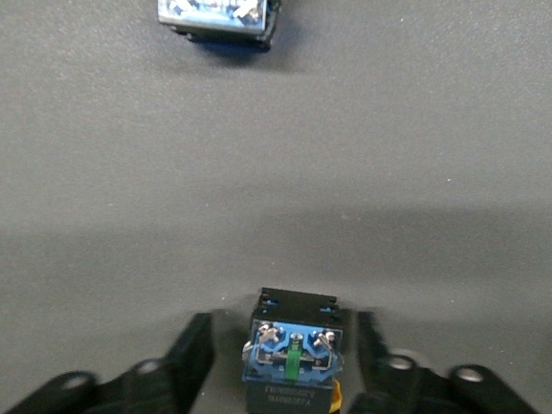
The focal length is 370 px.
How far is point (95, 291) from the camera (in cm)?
16.0
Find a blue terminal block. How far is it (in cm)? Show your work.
Pixel: (292, 359)
Endpoints: (243, 353), (340, 356)
Size in the image = √((340 - 243)² + (356 - 353)²) = 97 px
True size ≈ 3.5 cm
Depth = focal length × true size / size in the image = 370 × 3.5 / 97 = 13.4 cm
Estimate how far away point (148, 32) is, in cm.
14.1
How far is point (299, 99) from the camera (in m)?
0.147
